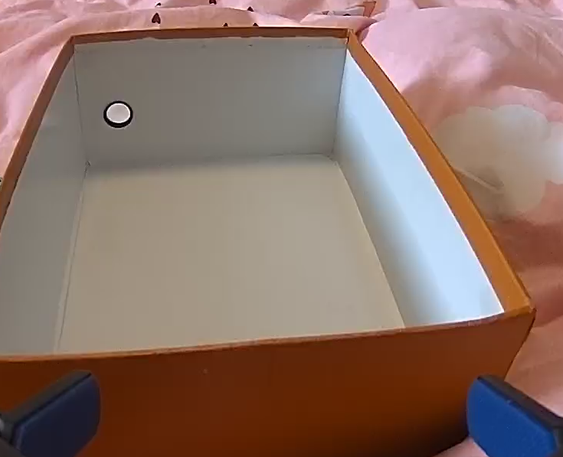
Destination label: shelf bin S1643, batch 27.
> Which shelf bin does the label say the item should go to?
Shelf bin S1643.
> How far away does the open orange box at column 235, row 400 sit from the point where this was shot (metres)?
0.199 metres
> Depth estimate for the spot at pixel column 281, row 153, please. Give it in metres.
0.484 metres
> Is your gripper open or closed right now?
It is open.
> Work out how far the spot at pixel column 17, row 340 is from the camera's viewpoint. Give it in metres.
0.241 metres
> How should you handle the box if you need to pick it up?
Grip one of its thin side walls gently and lift slowly so that the cardboard doesn't crush or bend.
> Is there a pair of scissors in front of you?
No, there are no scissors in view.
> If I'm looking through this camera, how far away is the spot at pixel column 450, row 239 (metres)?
0.272 metres
